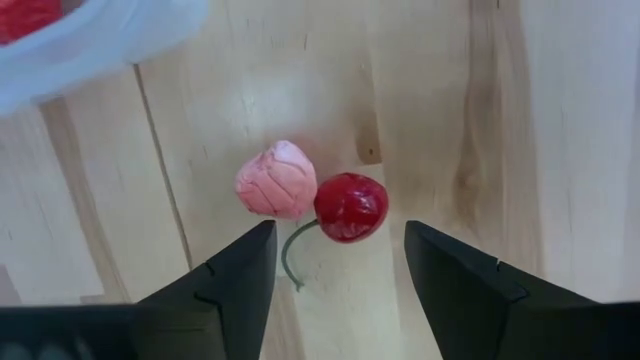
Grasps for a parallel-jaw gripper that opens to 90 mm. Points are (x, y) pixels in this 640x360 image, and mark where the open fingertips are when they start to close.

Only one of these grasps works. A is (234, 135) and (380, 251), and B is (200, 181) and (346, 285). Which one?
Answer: A

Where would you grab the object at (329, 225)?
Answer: [[292, 241], [343, 129]]

